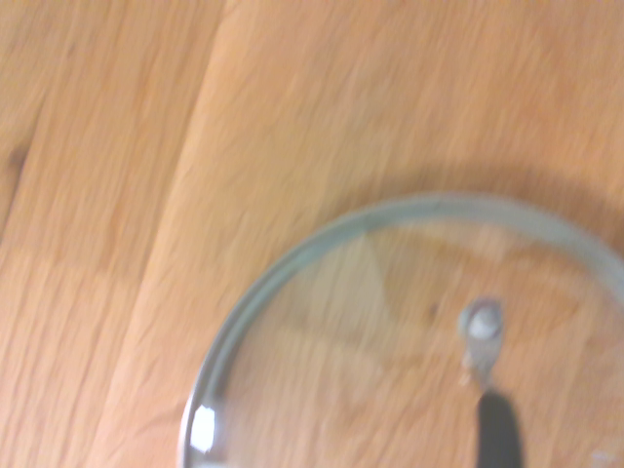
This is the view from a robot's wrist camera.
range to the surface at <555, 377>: 210 millimetres
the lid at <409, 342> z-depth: 211 millimetres
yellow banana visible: no
